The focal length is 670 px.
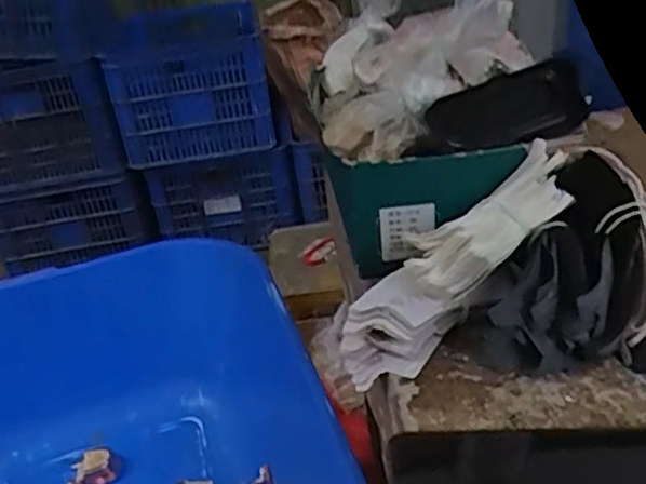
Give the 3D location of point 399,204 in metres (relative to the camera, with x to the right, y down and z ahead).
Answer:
(0.056, -0.027, 0.495)

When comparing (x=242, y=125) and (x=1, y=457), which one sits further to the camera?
(x=242, y=125)

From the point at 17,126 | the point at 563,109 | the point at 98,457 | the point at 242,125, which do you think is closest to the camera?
the point at 563,109

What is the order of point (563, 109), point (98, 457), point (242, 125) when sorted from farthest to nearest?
point (242, 125)
point (98, 457)
point (563, 109)

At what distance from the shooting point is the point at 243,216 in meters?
2.100

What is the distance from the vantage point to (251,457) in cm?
68.6

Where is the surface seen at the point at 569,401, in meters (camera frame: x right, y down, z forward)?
(0.144, 0.093, 0.393)

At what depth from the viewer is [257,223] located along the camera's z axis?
2.119 m

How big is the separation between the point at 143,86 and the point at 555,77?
72.13 inches

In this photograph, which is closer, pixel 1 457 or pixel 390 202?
pixel 390 202

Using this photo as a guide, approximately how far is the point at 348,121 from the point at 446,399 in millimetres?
215

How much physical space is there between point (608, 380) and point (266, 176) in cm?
169.0

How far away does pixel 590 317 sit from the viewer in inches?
15.25

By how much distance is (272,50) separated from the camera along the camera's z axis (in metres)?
2.099

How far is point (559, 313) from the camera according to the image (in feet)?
1.310

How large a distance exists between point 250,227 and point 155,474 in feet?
4.716

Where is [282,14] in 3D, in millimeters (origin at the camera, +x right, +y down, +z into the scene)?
(-154, -863, 2553)

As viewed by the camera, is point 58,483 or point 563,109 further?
point 58,483

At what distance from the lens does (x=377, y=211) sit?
499 millimetres

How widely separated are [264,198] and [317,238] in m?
0.792

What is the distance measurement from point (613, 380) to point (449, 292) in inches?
4.30

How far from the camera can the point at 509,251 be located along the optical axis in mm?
423

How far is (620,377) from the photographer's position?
40.5cm
